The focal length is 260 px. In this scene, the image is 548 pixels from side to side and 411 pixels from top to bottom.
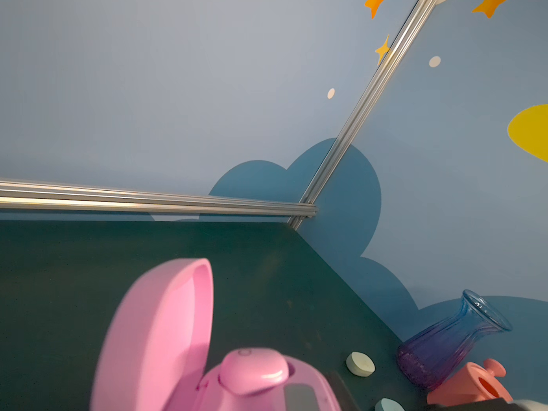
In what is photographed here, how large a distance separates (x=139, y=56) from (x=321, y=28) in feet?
1.279

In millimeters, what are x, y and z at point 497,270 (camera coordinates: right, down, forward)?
(527, 149, 652)

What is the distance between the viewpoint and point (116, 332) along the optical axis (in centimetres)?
7.7

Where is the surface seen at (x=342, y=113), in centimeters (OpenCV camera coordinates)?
(19.9, -24.3, 83.4)

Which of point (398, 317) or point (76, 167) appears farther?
point (398, 317)

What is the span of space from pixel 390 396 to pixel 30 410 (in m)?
0.366

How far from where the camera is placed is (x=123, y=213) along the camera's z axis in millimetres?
537

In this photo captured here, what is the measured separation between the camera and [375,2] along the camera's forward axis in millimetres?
684

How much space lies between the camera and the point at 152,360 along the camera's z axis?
78 millimetres

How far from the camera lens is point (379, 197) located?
82.4 cm

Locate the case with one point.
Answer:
[167,336]

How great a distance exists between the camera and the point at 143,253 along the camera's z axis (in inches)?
19.52

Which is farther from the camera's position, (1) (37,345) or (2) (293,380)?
(1) (37,345)

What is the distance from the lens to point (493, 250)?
658 millimetres

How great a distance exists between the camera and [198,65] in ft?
1.643

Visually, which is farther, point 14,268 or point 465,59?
point 465,59

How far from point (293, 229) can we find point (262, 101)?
446 mm

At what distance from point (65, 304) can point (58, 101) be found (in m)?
0.281
